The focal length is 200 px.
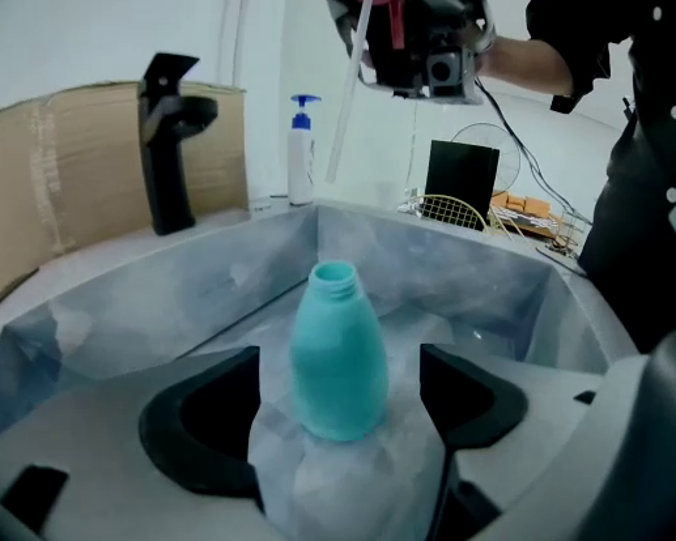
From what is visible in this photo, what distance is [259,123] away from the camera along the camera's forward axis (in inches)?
12.74

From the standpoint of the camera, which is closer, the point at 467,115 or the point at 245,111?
the point at 245,111

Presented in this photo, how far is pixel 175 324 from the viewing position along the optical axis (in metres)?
0.194

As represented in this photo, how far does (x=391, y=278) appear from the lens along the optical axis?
0.310 meters

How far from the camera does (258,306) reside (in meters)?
0.298

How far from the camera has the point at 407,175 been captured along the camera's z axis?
5.086 feet

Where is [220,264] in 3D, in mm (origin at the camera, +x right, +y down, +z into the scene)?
(-144, -5, 222)

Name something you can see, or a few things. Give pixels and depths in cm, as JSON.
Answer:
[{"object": "bottle", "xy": [339, 356], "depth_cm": 10.3}]

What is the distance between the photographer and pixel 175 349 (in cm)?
20.2

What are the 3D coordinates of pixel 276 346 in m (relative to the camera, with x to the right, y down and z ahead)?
(-0.079, 0.100, 0.245)

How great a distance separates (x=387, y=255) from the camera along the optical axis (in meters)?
0.297

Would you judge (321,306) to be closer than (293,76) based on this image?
Yes

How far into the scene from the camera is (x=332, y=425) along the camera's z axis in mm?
135

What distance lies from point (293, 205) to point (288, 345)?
220 mm

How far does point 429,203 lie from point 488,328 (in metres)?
1.130

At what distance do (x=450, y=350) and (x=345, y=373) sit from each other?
0.060m

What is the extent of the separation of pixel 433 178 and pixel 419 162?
57.1 centimetres

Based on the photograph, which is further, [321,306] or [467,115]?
[467,115]
